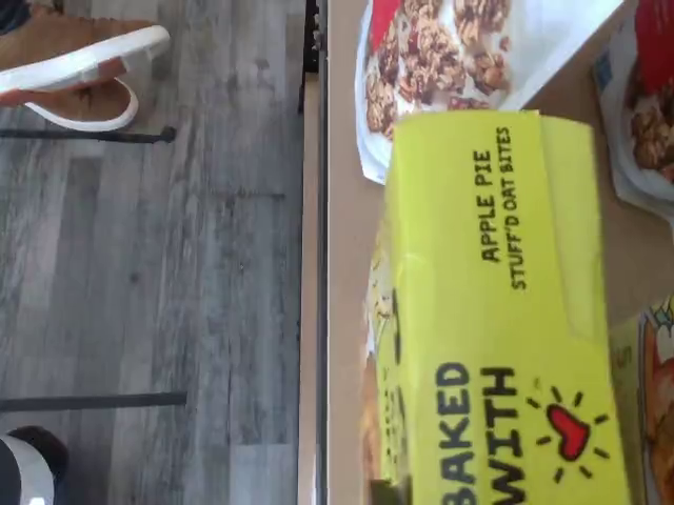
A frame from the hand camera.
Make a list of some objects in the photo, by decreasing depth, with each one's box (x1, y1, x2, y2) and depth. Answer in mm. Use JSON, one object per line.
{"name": "brown shoe", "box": [25, 80, 138, 132], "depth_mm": 1103}
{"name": "brown shoe", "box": [0, 5, 170, 105], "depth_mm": 992}
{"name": "white granola bag", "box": [594, 14, 674, 226], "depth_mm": 303}
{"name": "white granola bag", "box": [355, 0, 622, 183], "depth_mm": 249}

